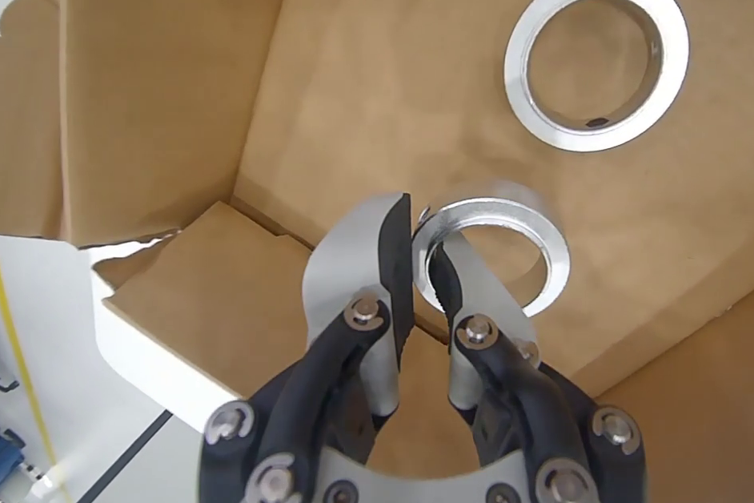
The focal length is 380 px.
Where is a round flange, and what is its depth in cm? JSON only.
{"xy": [660, 17], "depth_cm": 9.6}
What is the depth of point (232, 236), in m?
0.173
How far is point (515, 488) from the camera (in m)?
0.061
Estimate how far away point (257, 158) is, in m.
0.172
